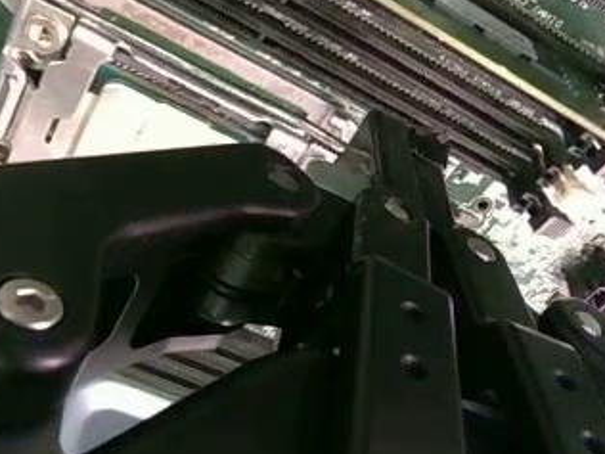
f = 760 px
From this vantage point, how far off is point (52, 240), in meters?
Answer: Point (52, 240) lies at roughly 0.081 m from the camera.
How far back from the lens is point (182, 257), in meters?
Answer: The camera sees point (182, 257) at a depth of 0.101 m.
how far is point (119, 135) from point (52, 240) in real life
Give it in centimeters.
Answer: The distance separating point (52, 240) and point (119, 135) is roughly 10.4 cm.
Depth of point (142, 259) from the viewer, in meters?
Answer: The estimated depth of point (142, 259) from the camera is 0.093 m.
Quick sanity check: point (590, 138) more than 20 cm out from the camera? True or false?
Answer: false
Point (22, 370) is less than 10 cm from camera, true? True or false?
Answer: true
